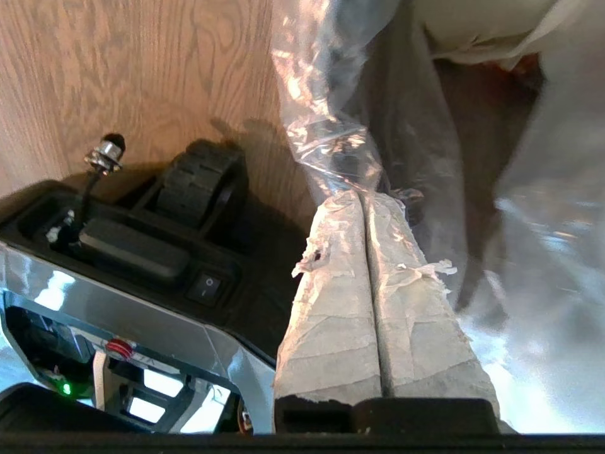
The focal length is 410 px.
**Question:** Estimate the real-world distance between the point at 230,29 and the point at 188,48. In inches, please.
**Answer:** 2.3 inches

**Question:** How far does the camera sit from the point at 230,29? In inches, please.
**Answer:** 16.2 inches

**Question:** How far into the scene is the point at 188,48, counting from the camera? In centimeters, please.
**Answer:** 44.0 centimeters

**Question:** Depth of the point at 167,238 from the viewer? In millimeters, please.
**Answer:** 398 millimeters

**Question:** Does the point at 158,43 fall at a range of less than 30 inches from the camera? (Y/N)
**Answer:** Y

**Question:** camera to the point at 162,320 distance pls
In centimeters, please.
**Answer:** 35.9 centimeters

